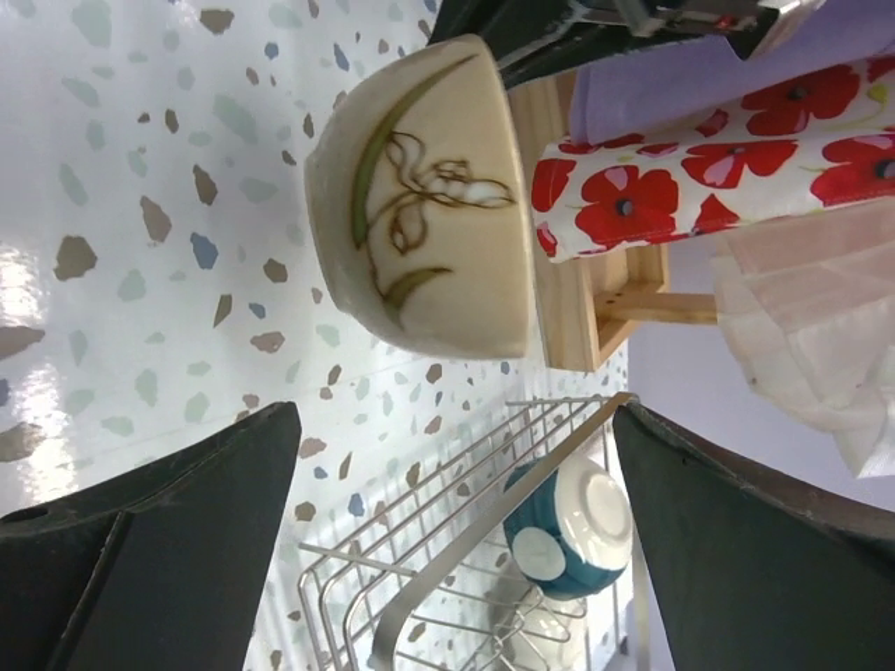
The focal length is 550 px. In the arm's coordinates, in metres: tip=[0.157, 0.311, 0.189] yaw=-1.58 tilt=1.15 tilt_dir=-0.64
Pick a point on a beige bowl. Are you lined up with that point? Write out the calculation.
Beige bowl: at (417, 201)
Spot straight below the gripper: (157, 371)
Offset right in the image ≈ 0.005 m
Offset up in the image ≈ 0.059 m
Image right, in the arm's axes = (cos(yaw), sin(yaw)) = (cos(-1.58), sin(-1.58)) = (-0.009, -1.000)
Image up, in the arm's axes = (-sin(yaw), cos(yaw)) = (1.000, -0.009)
Move = offset right · image right + offset up · image up = 0.005 · (-0.009, -1.000) + 0.059 · (1.000, -0.009) = (0.059, -0.006) m
Target = tip + move = (0.157, 0.311) + (0.059, -0.006) = (0.216, 0.305) m
Distance to move = √(0.059² + (-0.006)²) = 0.059 m
Lined up (within 0.02 m)? 0.059 ≥ 0.02, so no
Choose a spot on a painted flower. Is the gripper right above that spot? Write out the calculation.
Painted flower: at (821, 94)
Spot straight below the gripper: (157, 371)
Offset right in the image ≈ 0.273 m
Offset up in the image ≈ 0.156 m
Image right, in the arm's axes = (cos(yaw), sin(yaw)) = (cos(-1.58), sin(-1.58)) = (-0.009, -1.000)
Image up, in the arm's axes = (-sin(yaw), cos(yaw)) = (1.000, -0.009)
Move = offset right · image right + offset up · image up = 0.273 · (-0.009, -1.000) + 0.156 · (1.000, -0.009) = (0.154, -0.274) m
Target = tip + move = (0.157, 0.311) + (0.154, -0.274) = (0.311, 0.037) m
Distance to move = √(0.154² + (-0.274)²) = 0.314 m
Lined up (within 0.02 m)? 0.314 ≥ 0.02, so no
